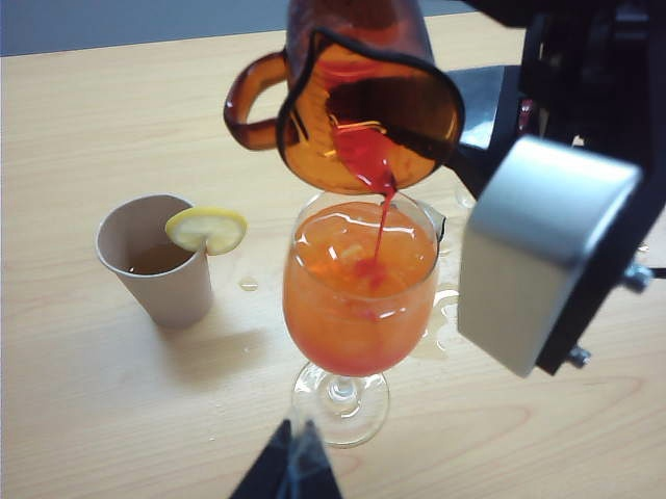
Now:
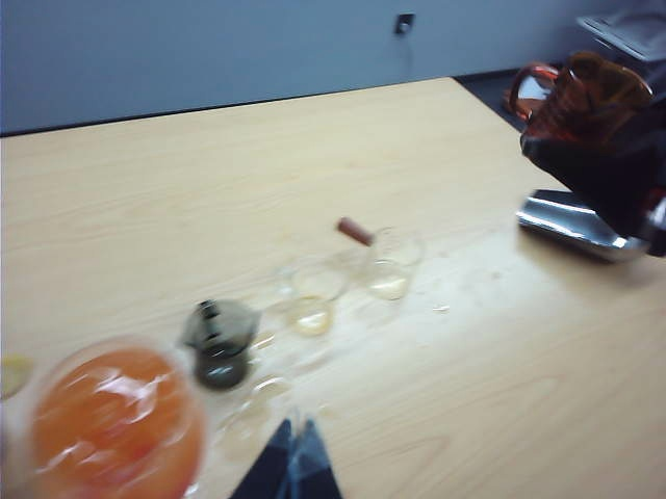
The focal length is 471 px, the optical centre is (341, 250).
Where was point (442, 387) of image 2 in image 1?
[636, 328]
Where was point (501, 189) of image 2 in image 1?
out of view
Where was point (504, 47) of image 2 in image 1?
out of view
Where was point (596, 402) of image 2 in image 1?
out of view
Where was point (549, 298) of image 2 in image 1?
out of view
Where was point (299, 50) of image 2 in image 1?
out of view
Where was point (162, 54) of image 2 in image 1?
out of view
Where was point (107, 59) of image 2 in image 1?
out of view
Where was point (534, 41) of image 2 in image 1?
out of view
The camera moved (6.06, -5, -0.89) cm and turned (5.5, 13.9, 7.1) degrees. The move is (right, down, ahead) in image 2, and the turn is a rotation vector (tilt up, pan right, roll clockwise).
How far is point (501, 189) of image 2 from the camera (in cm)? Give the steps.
Same point in image 1: out of view, so can't triangulate
Estimated depth ≈ 72.1 cm
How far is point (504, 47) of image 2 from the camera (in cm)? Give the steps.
Same point in image 1: out of view, so can't triangulate
Estimated depth ≈ 274.9 cm
